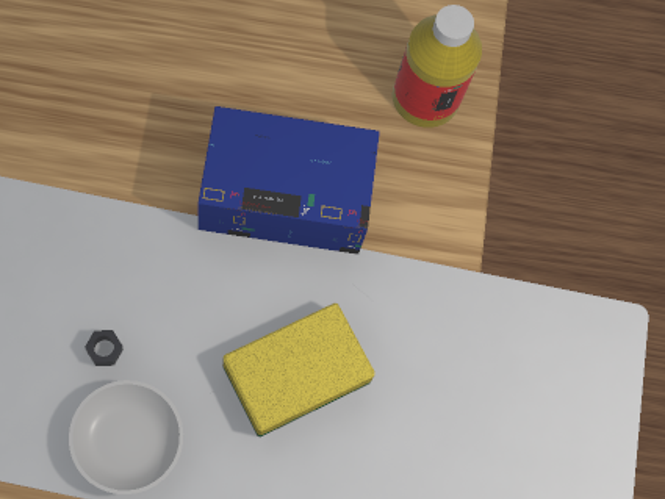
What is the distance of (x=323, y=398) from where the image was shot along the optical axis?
0.973 meters

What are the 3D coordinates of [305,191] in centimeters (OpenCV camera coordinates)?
(-2.1, -4.6, 99.1)

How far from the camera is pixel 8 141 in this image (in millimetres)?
1046

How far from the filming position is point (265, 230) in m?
1.018

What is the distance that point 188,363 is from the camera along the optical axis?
99.8 centimetres

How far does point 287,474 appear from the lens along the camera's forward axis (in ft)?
3.208

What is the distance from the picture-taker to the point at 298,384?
974 mm

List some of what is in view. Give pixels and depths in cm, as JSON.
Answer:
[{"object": "bowl", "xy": [125, 437], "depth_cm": 97.0}, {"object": "box", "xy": [288, 180], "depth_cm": 99.3}, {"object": "sponge", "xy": [298, 369], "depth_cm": 97.8}, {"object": "nut", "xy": [99, 338], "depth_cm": 98.8}]

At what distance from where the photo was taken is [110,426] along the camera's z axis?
0.971 metres

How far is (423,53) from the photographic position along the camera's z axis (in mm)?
999
